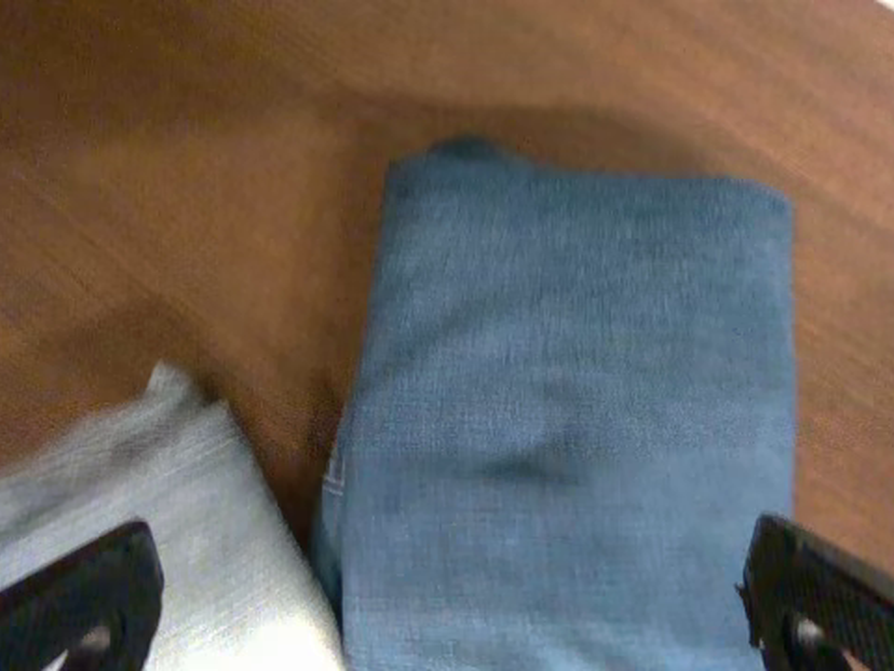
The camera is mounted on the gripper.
lateral correction for the blue cloth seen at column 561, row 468: right
the blue cloth approach depth from the jaw tips (mm): 105
